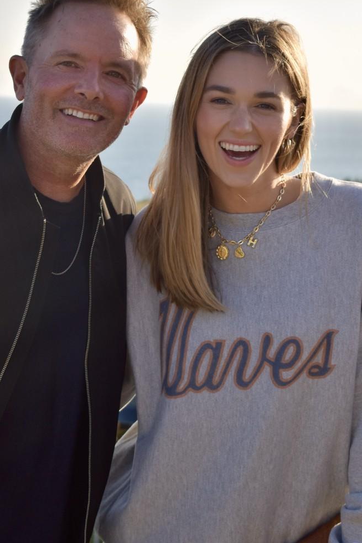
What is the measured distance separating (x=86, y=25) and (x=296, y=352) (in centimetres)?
129

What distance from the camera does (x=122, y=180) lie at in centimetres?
319

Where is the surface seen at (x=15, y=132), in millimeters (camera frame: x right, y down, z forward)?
(-555, -468, 2618)

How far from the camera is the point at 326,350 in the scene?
2.38 meters

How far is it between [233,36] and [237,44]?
0.13 ft

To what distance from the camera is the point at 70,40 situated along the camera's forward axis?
2.62 m

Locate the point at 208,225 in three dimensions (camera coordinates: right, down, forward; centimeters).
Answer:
(9, -16, 264)

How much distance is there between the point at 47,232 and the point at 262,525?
1.11 meters

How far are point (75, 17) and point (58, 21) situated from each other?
6 centimetres

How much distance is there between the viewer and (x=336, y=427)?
2412 millimetres

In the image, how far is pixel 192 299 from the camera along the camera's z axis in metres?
2.47

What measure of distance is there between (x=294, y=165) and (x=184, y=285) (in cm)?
60

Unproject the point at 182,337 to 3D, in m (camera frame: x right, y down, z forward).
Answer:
(0.00, 0.21, 2.51)

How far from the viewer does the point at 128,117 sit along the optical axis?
9.04 feet

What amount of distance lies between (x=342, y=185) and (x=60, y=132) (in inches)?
36.4

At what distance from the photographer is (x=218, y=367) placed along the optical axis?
2419 mm

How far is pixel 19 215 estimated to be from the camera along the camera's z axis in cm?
247

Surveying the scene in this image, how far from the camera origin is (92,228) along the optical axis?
8.66ft
